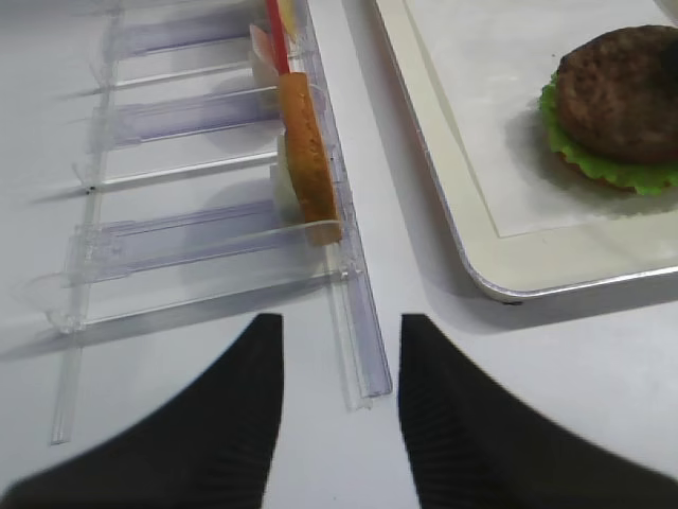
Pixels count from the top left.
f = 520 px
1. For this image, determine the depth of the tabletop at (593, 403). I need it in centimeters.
29.2 centimeters
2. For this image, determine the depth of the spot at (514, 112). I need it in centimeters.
40.7 centimeters
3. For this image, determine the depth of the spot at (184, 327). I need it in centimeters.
33.3 centimeters
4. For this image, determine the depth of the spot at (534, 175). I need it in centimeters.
37.1 centimeters
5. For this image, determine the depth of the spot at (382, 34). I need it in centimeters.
46.0 centimeters
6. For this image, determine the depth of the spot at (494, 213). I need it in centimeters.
35.1 centimeters
